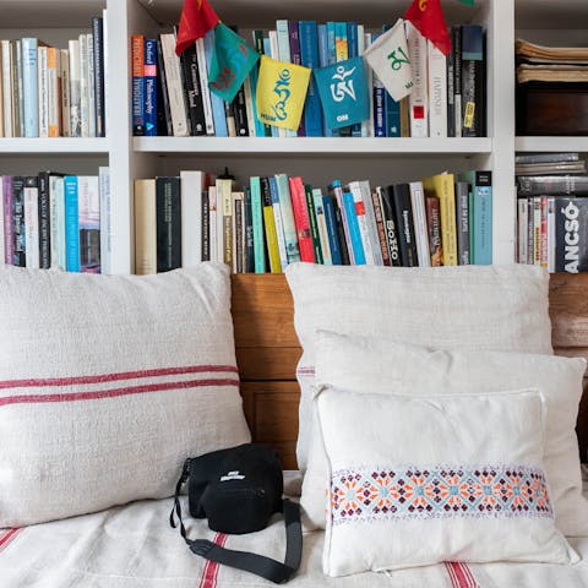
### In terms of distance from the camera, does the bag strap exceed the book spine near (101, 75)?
nope

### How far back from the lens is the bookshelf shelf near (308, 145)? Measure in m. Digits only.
2.26

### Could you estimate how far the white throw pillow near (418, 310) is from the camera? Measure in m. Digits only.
2.05

